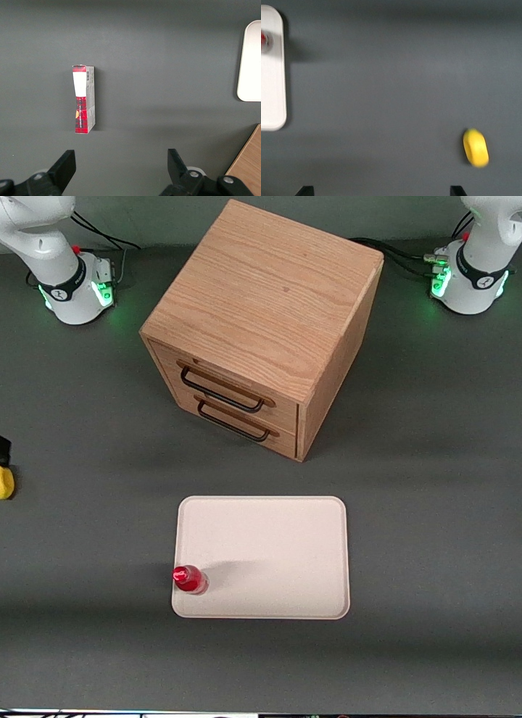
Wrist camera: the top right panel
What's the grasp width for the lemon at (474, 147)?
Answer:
50 mm
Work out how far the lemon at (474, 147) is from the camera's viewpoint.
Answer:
503 mm
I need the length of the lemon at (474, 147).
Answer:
91 mm
